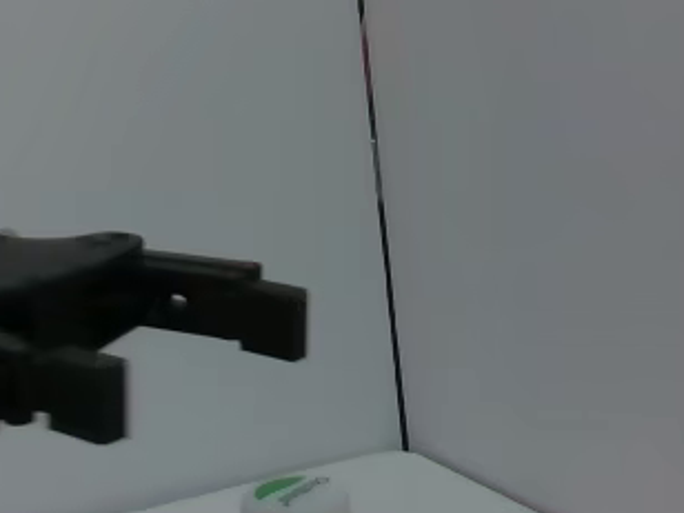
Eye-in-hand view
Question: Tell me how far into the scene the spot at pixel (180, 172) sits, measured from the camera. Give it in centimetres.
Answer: 90.8 centimetres, roughly.

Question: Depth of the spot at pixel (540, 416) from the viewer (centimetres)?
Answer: 83.2 centimetres or so.

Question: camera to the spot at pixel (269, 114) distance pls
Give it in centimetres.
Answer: Maybe 93.0 centimetres.

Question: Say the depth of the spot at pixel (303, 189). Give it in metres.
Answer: The spot at pixel (303, 189) sits about 0.948 metres away.

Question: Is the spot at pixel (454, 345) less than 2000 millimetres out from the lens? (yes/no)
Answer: Yes.

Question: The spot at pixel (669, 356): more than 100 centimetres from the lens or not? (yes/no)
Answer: No.

